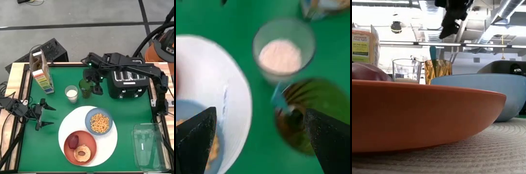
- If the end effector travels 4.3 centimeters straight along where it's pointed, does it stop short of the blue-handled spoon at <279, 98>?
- yes
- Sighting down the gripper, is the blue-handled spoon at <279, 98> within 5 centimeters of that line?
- yes
